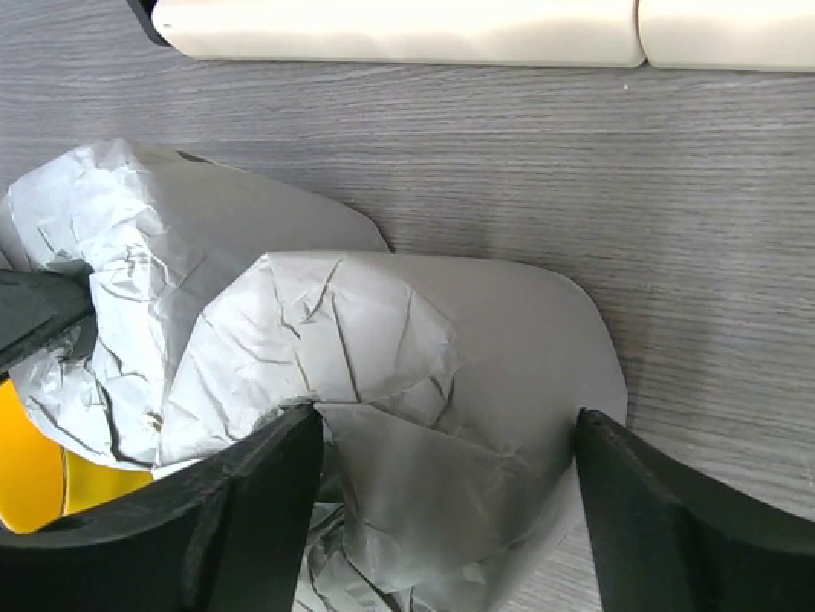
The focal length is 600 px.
(1) Are the gripper and the cream board @ (540, 26) aligned to within 3cm? Answer yes or no.
Solution: no
